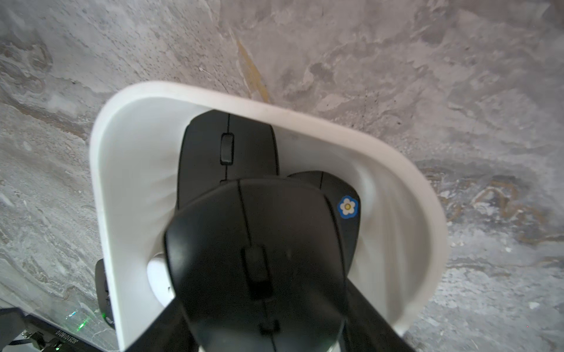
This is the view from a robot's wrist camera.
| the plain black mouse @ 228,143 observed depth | 106 millimetres |
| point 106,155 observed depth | 98 millimetres |
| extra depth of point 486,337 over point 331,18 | 39 millimetres |
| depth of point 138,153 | 112 millimetres |
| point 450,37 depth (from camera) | 100 millimetres |
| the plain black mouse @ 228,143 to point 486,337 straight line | 231 millimetres |
